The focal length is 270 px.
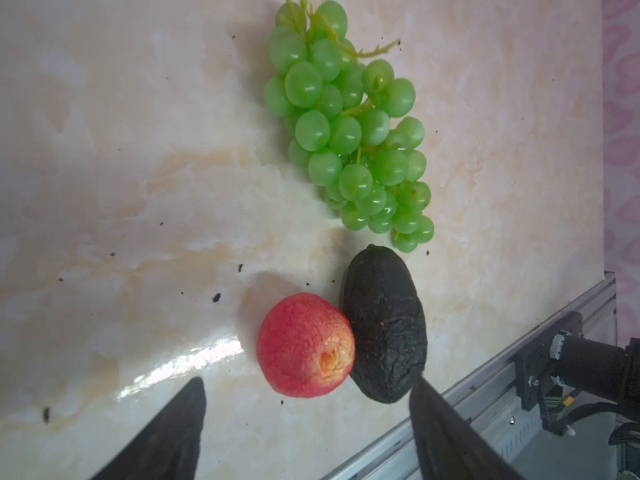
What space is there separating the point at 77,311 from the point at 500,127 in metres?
0.406

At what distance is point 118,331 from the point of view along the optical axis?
0.126 metres

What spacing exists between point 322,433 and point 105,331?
6.07 inches

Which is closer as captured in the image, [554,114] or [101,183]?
[101,183]

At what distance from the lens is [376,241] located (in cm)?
21.9

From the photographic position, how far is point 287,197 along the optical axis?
0.175 m

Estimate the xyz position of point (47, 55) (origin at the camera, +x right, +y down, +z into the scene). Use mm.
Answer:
(-119, -75, 110)

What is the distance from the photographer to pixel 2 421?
0.105 metres

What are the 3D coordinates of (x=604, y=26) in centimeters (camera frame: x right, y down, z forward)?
(53.9, -37.9, 54.2)

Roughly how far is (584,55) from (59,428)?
0.735m

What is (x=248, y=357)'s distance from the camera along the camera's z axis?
0.163m

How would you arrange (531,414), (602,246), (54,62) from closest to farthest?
(54,62), (531,414), (602,246)

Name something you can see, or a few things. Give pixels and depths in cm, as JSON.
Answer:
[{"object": "loose apple", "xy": [305, 345], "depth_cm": 13.4}]

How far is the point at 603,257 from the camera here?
0.536 m

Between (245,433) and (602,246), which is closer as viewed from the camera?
(245,433)

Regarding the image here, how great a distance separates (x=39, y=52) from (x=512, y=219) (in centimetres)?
42.6

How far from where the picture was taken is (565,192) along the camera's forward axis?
429mm

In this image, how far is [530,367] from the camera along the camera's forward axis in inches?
13.83
